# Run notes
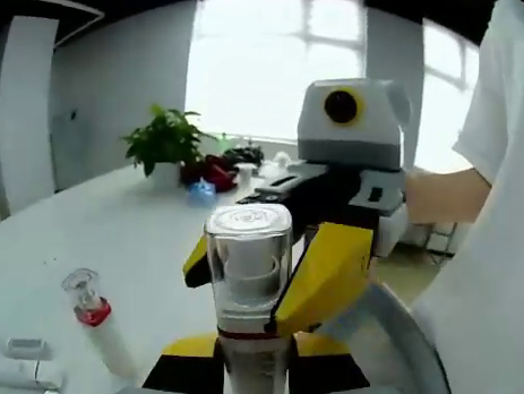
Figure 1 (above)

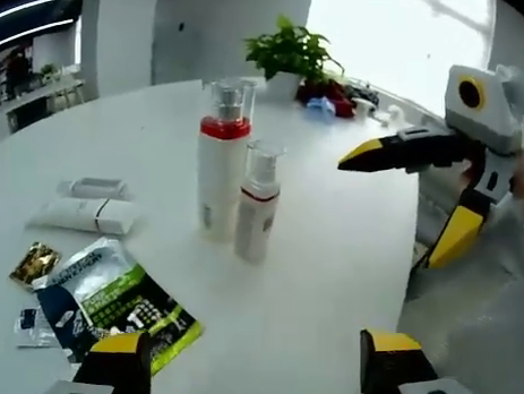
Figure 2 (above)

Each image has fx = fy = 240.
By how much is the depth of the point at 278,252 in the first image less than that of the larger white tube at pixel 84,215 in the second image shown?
15 cm

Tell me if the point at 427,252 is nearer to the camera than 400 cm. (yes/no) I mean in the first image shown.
yes

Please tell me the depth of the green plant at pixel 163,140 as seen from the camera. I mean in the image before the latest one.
92 cm

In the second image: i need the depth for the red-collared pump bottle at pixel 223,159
20 cm

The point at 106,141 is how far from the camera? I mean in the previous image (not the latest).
237 cm

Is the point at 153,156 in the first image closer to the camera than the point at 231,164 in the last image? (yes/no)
no

